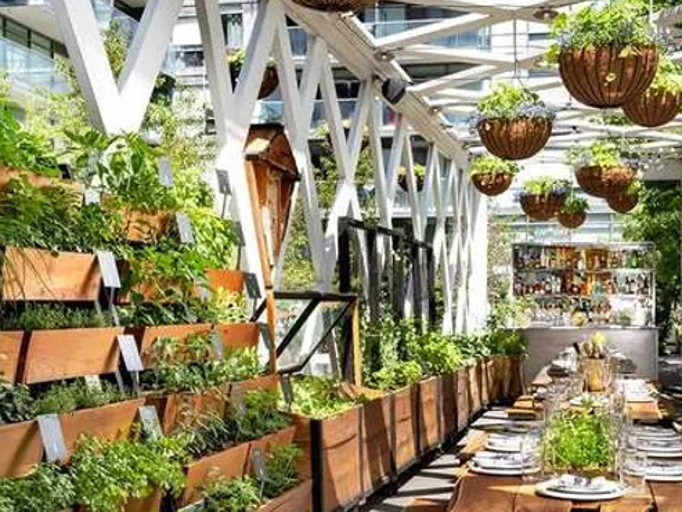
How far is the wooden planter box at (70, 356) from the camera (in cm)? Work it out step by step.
Edges: (21, 360), (118, 355)
True size ≈ 33.9 cm
Apparent size = sqrt((118 - 21)^2 + (360 - 355)^2) = 97 px
Focal length ≈ 1080 px
Distance from the camera = focal length * true size / apparent size = 1080 * 33.9 / 97 = 377.4 cm
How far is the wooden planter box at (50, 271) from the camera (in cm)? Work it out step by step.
Edges: (1, 274), (101, 276)
True size ≈ 34.0 cm
Apparent size = sqrt((101 - 1)^2 + (276 - 274)^2) = 100 px
Distance from the camera = focal length * true size / apparent size = 1080 * 34.0 / 100 = 367.2 cm
